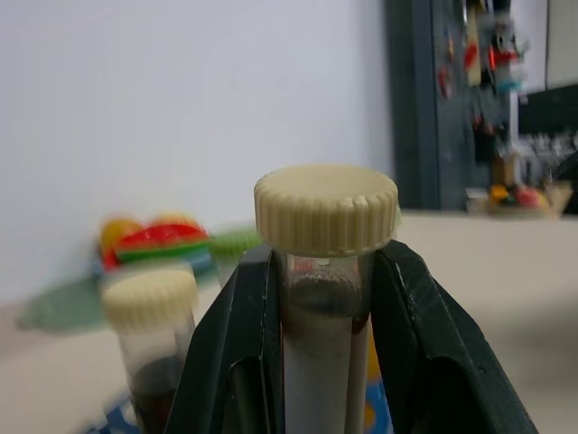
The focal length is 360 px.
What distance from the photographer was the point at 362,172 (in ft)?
0.28

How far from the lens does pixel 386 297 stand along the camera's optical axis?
77 millimetres

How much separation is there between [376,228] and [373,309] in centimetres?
2.5

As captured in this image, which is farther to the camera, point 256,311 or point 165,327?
point 165,327

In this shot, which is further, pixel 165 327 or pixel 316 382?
pixel 165 327

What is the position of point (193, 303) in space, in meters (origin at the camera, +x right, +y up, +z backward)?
(-0.037, -0.033, -0.140)

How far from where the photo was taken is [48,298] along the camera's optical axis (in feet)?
1.58

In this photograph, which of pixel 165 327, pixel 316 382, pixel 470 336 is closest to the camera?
pixel 470 336

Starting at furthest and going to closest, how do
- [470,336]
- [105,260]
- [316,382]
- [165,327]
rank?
[105,260] → [165,327] → [316,382] → [470,336]

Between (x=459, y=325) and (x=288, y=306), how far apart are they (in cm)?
3.7

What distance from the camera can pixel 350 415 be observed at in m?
0.10

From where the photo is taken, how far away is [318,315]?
0.267 ft

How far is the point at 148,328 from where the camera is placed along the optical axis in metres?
0.13

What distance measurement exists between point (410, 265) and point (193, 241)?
0.46 metres

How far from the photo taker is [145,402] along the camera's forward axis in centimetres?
13.6

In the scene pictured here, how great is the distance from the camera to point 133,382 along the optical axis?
0.14m

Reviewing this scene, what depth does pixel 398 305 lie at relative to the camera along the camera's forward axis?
0.07 meters

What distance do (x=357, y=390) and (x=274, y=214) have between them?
0.06m

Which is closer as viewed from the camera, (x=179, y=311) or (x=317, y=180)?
(x=317, y=180)

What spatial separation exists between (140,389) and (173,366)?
0.59 inches

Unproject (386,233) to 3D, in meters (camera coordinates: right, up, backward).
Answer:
(0.020, -0.003, -0.075)

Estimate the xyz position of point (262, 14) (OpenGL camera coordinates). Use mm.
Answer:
(-59, 459, -802)
